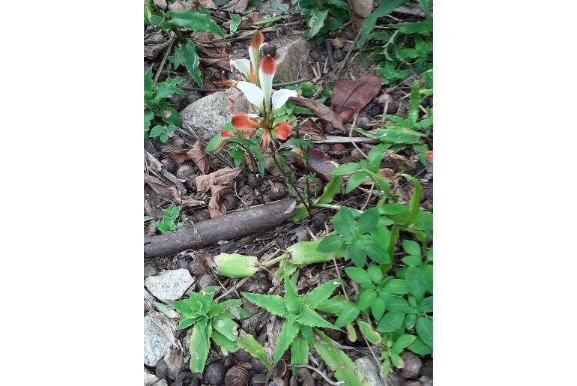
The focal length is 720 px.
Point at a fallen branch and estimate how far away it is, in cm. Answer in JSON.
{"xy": [220, 228], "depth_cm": 101.7}
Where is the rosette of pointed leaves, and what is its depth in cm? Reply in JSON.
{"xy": [214, 327], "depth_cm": 94.6}
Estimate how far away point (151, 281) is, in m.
0.995
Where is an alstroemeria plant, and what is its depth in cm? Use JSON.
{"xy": [258, 97], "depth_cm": 93.4}
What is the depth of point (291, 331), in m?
0.905
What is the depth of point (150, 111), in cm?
108.4
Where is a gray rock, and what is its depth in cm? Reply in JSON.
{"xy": [213, 112], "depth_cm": 110.6}
